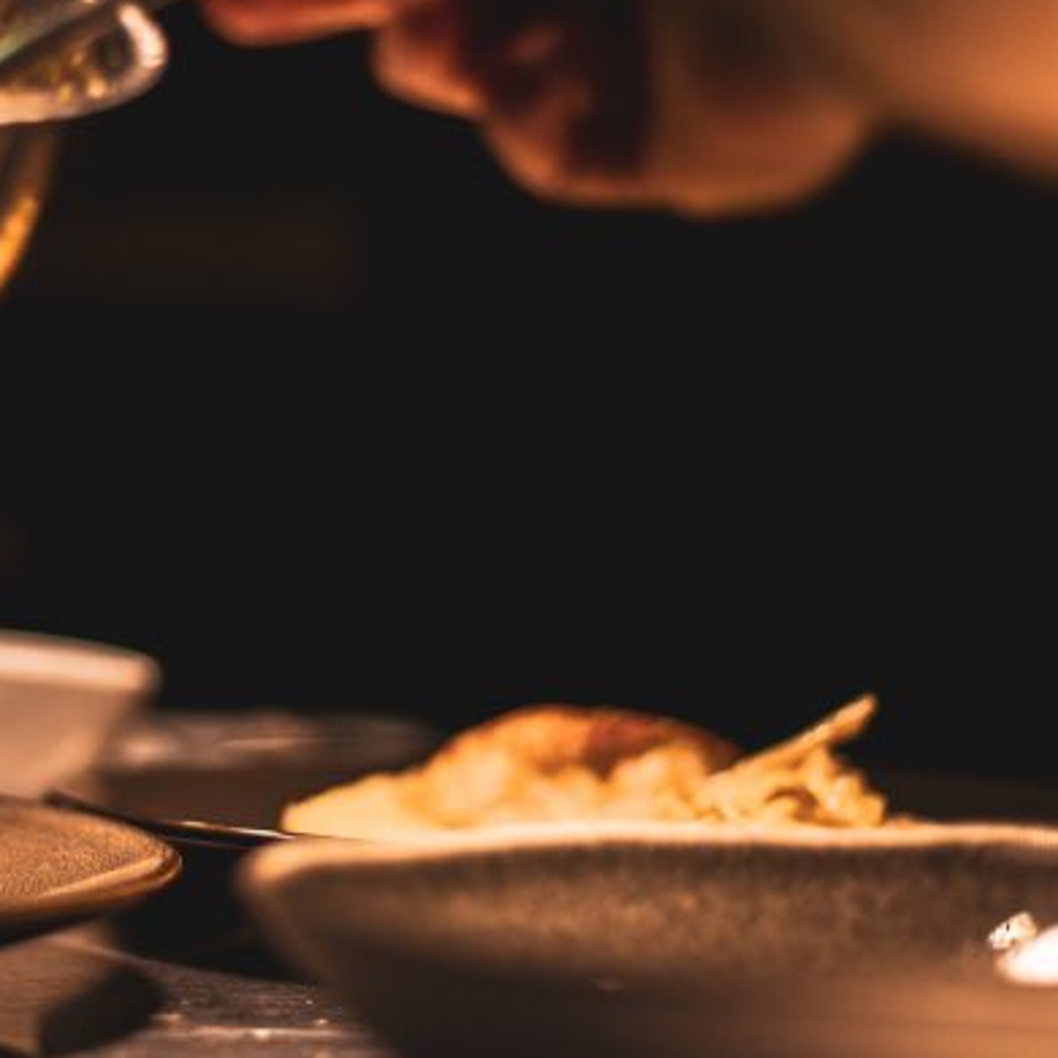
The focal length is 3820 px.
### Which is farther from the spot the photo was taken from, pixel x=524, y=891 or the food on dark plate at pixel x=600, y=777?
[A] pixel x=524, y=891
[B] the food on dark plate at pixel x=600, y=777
[B] the food on dark plate at pixel x=600, y=777

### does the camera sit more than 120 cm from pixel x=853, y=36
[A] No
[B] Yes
[A] No

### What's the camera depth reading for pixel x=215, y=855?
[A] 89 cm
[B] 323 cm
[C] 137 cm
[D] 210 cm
[A] 89 cm

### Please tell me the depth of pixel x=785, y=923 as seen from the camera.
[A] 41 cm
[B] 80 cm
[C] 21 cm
[B] 80 cm

